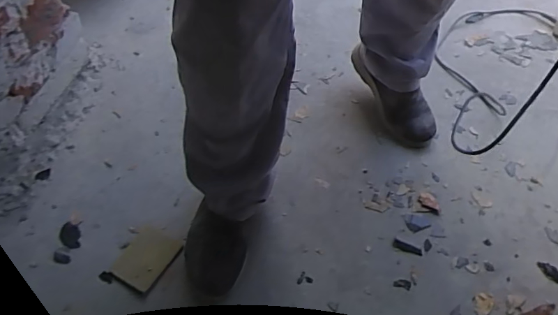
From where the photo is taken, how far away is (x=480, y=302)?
30.14 inches

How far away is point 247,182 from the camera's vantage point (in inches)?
27.94

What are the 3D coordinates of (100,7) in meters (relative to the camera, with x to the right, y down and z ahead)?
(-0.425, -0.358, 1.073)

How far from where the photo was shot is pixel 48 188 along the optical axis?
0.845 m

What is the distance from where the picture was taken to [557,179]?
925 millimetres

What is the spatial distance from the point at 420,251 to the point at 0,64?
31.60 inches

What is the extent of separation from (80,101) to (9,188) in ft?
0.720

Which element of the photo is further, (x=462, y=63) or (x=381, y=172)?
(x=462, y=63)

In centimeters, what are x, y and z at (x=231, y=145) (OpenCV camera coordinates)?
(-6.8, -1.7, 64.9)

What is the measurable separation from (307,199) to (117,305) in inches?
14.88

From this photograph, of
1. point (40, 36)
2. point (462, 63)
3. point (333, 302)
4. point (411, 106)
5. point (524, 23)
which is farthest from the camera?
point (524, 23)

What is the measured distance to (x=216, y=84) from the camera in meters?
0.510

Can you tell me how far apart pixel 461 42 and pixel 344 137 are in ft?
1.503

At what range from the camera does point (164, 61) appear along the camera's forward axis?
102.8 cm

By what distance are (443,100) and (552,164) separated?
257mm

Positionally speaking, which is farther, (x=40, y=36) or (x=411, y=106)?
(x=411, y=106)

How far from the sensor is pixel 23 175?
853mm

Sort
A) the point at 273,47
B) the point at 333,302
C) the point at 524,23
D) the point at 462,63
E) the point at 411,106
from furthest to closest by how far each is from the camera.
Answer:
the point at 524,23 > the point at 462,63 > the point at 411,106 > the point at 333,302 > the point at 273,47

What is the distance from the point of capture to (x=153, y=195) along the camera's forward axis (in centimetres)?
83.7

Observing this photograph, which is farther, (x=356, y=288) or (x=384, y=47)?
(x=384, y=47)

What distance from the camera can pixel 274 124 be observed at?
2.185 feet

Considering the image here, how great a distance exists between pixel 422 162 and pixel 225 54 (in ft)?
1.935

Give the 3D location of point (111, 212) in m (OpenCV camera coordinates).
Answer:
(-0.303, 0.100, 0.815)
